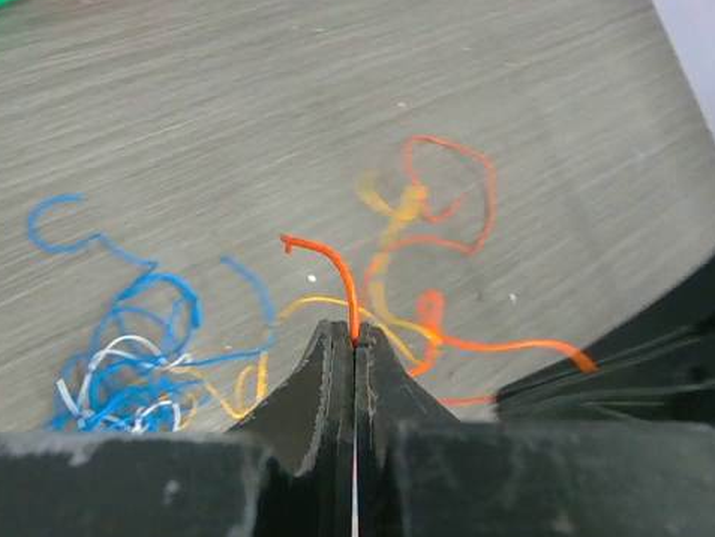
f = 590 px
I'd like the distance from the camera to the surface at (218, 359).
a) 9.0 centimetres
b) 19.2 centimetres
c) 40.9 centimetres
c
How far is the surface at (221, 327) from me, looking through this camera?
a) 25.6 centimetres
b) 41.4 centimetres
b
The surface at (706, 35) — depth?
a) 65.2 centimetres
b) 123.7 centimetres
a
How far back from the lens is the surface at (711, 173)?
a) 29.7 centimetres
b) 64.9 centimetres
b
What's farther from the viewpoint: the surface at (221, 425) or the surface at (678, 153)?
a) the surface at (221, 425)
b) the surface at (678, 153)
b
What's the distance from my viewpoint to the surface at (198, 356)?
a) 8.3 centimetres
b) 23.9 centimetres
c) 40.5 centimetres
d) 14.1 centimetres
c
